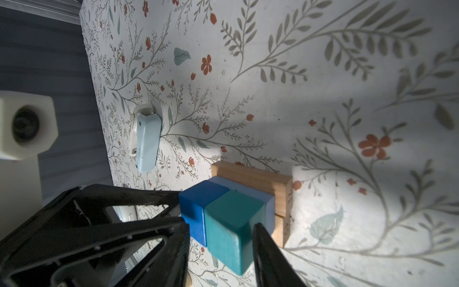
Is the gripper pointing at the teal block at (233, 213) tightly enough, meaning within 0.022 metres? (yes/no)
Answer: Yes
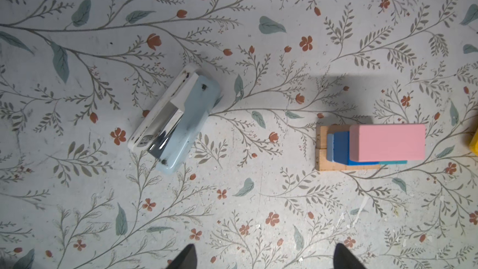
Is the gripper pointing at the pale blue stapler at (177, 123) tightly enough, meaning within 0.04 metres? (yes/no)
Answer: No
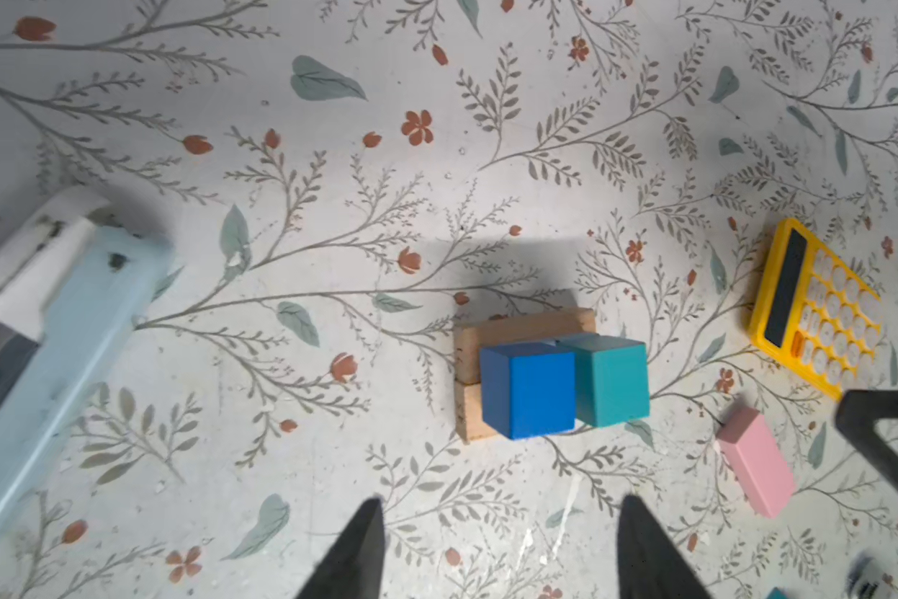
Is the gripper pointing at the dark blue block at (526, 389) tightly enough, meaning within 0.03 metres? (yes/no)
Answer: No
